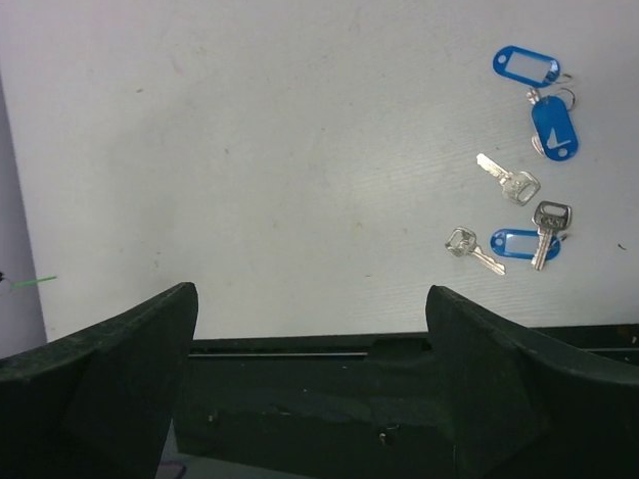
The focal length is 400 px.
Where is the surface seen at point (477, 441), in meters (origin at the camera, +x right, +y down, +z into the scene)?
(0.040, 0.051, 0.101)

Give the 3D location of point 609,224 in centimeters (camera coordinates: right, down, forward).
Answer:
(20.6, -1.1, 28.3)

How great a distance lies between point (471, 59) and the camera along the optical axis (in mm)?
320

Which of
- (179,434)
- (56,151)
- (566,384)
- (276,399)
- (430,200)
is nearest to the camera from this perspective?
(566,384)

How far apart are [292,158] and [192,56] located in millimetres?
196

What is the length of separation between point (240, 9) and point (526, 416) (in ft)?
1.57

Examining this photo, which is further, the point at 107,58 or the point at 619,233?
the point at 107,58

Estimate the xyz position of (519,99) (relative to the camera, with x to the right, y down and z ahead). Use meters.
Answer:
(0.153, -0.107, 0.305)

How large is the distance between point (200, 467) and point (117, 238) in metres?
0.35

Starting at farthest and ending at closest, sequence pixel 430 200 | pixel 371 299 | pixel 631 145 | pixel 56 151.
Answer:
pixel 56 151 > pixel 371 299 > pixel 430 200 > pixel 631 145

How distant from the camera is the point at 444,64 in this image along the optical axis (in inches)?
13.06

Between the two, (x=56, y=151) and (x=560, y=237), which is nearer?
(x=560, y=237)

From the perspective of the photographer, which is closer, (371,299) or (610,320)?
(610,320)

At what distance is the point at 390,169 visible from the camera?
0.36m

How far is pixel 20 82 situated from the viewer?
0.71 m

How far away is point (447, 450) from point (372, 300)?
150 mm

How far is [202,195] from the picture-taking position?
49.4 cm

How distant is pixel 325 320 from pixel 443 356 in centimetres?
29.5

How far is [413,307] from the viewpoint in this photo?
1.201 feet

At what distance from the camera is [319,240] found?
412mm

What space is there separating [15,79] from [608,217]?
91.3 cm

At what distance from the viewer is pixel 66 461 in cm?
7.1

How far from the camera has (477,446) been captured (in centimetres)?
10.1
